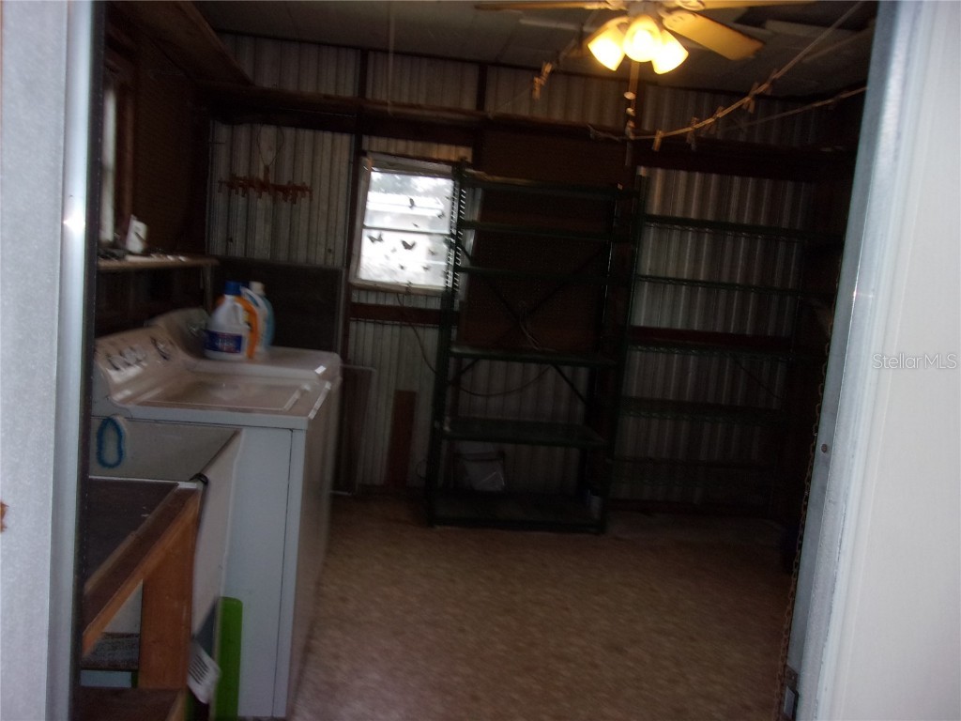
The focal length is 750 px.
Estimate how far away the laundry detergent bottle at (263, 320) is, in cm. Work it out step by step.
Edges: (251, 281), (268, 349)
True size ≈ 28.3 cm
Size in the image = √((268 - 251)² + (349 - 281)²) = 70 px
Distance from the camera = focal length × true size / size in the image = 750 × 28.3 / 70 = 303.2 cm
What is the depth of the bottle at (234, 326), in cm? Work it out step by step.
Edges: (231, 282), (231, 360)
True size ≈ 29.6 cm
Size in the image = 360 - 282 = 78 px
Distance from the camera = focal length × true size / size in the image = 750 × 29.6 / 78 = 284.6 cm
